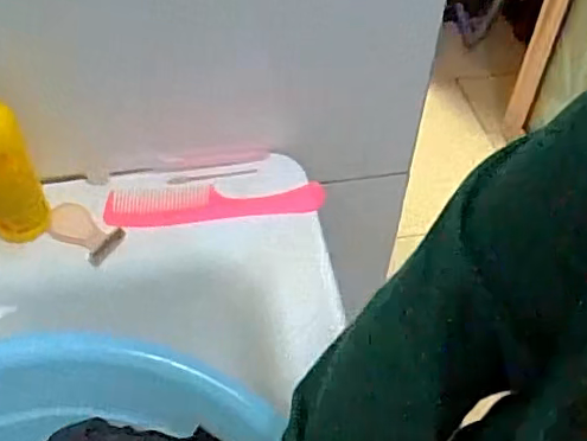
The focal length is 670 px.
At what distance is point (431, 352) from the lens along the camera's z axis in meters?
0.33

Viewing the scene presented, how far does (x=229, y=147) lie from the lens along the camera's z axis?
68.5 cm

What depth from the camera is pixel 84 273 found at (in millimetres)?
602

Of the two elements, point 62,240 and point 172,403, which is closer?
point 172,403

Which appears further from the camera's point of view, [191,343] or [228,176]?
[228,176]

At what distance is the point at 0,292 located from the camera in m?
0.60

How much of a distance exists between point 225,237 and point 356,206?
19.5 cm

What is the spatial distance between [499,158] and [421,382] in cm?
11.3

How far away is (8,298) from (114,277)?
4.06 inches

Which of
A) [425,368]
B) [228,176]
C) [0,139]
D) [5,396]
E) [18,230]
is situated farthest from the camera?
[228,176]

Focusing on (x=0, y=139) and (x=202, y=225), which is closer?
(x=0, y=139)

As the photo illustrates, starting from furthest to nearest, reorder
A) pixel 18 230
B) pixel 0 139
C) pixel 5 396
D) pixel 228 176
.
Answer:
pixel 228 176, pixel 18 230, pixel 0 139, pixel 5 396

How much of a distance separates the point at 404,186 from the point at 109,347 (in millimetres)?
420

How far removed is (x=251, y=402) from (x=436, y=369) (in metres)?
0.18

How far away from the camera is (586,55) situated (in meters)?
0.80

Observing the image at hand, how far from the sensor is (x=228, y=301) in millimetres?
596

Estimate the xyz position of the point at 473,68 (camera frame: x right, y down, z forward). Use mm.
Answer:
(184, -158, 716)

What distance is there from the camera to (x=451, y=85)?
2.363 ft

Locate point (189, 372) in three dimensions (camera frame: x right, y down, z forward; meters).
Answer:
(-0.076, 0.109, 0.477)

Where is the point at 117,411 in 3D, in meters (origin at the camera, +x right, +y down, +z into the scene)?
(-0.127, 0.138, 0.474)

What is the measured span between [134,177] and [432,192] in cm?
33.9

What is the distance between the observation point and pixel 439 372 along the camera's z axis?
0.33 metres

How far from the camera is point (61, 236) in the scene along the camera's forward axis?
2.042 feet
